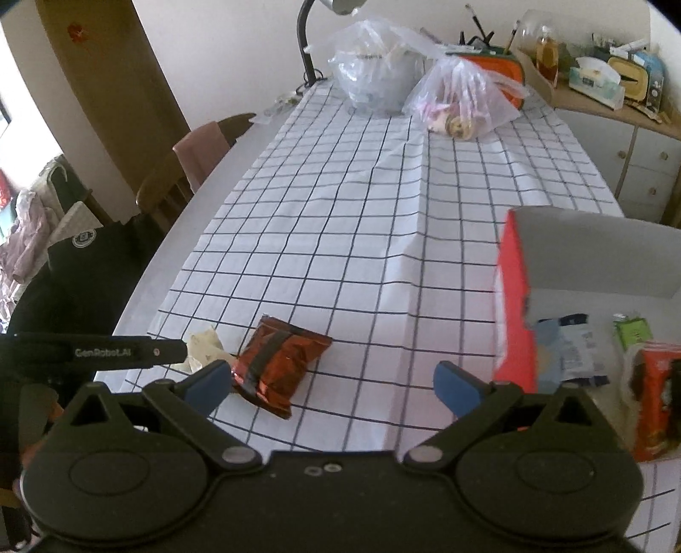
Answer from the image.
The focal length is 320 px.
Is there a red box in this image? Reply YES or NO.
YES
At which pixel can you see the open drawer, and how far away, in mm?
Not in frame
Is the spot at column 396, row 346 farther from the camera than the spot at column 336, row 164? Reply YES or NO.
NO
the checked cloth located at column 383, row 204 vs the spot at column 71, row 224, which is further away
The spot at column 71, row 224
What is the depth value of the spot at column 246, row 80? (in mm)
934 mm
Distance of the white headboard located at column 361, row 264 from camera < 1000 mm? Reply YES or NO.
Not found
